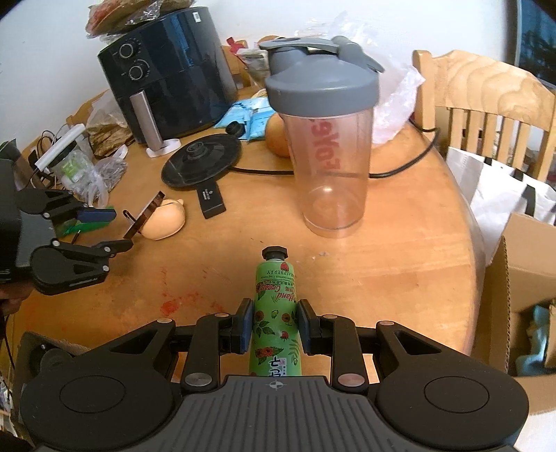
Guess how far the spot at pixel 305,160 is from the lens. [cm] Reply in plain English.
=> Measured from the camera, the spot at pixel 305,160 is 21.9 centimetres away.
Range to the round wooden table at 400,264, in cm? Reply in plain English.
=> The z-distance from the camera to the round wooden table at 400,264 is 25.1 centimetres.
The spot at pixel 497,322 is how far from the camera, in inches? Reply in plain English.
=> The distance between the lens and the spot at pixel 497,322 is 9.1 inches.
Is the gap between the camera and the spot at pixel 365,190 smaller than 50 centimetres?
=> Yes
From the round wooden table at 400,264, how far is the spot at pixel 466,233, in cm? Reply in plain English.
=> The actual distance between the round wooden table at 400,264 and the spot at pixel 466,233 is close to 11.0 centimetres.
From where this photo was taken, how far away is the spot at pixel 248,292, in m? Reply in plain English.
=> The spot at pixel 248,292 appears at a camera distance of 0.263 metres.
